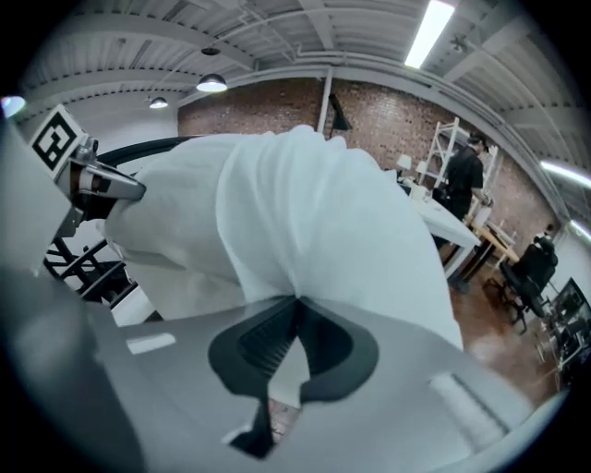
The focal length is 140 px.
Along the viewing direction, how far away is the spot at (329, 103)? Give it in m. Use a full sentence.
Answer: From the viewpoint of this photo, the spot at (329, 103) is 2.08 m away.
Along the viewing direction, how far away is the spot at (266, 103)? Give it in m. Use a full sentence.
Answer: From the viewpoint of this photo, the spot at (266, 103) is 2.46 m away.
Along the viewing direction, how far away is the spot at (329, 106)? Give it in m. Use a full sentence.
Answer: From the viewpoint of this photo, the spot at (329, 106) is 2.11 m away.
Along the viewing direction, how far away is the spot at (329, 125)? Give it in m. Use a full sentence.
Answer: From the viewpoint of this photo, the spot at (329, 125) is 2.29 m away.
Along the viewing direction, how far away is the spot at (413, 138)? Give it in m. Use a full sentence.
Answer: From the viewpoint of this photo, the spot at (413, 138) is 1.79 m away.
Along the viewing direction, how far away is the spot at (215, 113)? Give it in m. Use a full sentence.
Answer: From the viewpoint of this photo, the spot at (215, 113) is 2.94 m away.
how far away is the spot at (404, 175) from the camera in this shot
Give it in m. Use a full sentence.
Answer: As far as I can tell, the spot at (404, 175) is 2.16 m from the camera.
